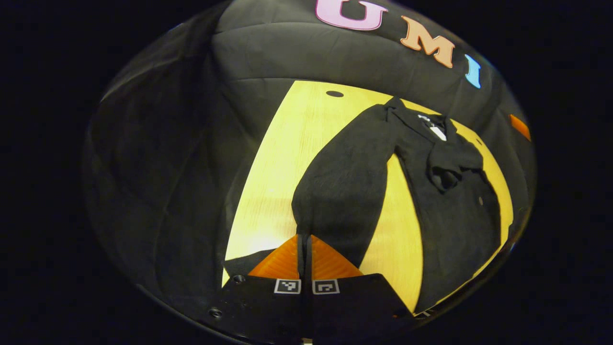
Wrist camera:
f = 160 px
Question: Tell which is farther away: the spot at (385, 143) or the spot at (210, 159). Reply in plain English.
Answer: Probably the spot at (210, 159).

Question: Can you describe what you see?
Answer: Through a fisheye view, I see a dark garment spread out on a yellowish tabletop, with my orange gripper fingers in front and the colourful letters U, M and I on a dark backdrop behind it.

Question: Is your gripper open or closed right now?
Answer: It looks closed or nearly closed, with the two orange fingers almost touching.

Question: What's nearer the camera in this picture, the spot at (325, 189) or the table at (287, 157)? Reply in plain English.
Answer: The spot at (325, 189) is closer.

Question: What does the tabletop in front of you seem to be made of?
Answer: Light yellowish wood or wood laminate

